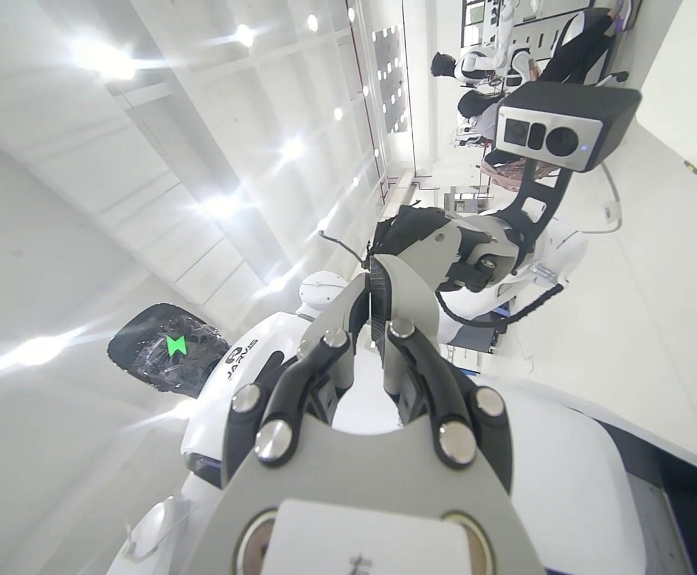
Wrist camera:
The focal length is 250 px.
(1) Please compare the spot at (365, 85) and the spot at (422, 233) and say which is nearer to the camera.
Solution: Of the spot at (365, 85) and the spot at (422, 233), the lower depth value goes to the spot at (422, 233).
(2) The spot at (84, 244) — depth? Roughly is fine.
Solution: From the viewpoint of this photo, the spot at (84, 244) is 2.3 m away.
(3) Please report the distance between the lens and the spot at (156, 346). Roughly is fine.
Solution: The spot at (156, 346) appears at a camera distance of 0.5 m.
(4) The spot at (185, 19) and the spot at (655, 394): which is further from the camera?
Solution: Looking at the spot at (185, 19) and the spot at (655, 394), the one further back is the spot at (185, 19).
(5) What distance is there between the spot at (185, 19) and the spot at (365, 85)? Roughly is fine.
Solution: Between the spot at (185, 19) and the spot at (365, 85), the distance is 3.8 m.
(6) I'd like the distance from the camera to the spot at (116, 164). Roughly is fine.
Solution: The distance from the camera to the spot at (116, 164) comes out to 2.3 m.
